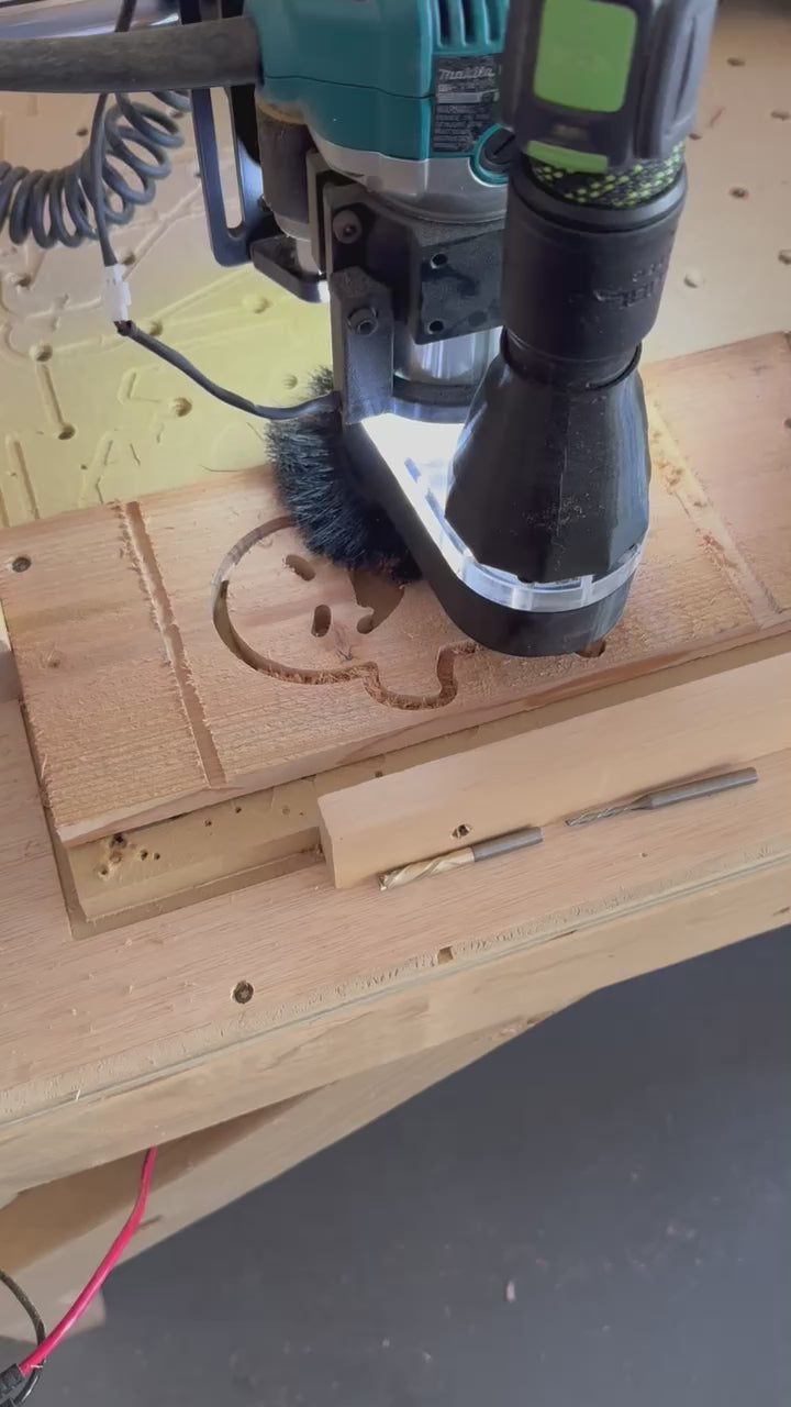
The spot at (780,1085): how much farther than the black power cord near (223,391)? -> It's 0.216m deeper.
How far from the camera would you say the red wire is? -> It's about 0.665m away.
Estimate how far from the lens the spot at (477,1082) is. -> That's 0.820m.
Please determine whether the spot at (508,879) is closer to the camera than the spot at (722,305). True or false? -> true
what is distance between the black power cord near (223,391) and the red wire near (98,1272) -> That's roughly 0.350m.
